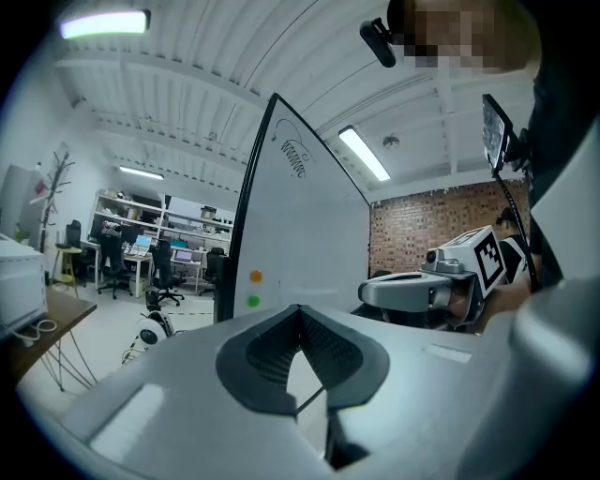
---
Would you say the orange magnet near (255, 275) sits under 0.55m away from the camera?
yes
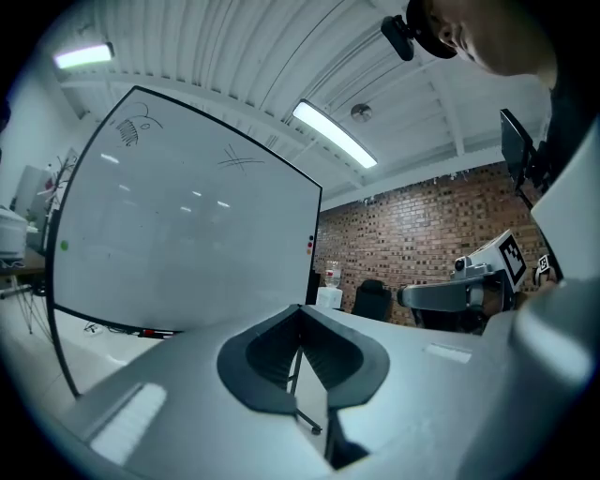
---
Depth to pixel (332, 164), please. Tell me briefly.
Somewhere near 2.07m.
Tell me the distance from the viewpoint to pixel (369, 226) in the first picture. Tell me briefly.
1.22m, roughly.
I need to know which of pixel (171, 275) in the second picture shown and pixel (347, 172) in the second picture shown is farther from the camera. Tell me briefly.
The more distant is pixel (347, 172) in the second picture shown.
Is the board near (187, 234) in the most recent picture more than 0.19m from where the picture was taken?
yes
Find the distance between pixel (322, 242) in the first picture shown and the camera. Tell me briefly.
Its depth is about 0.57m.
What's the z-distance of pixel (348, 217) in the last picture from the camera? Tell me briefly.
I'd say 2.61m.
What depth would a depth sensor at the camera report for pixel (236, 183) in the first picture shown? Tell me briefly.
The depth is 3.44m.
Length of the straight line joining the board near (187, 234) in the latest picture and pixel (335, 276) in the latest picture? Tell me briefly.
I'd say 2.17m.
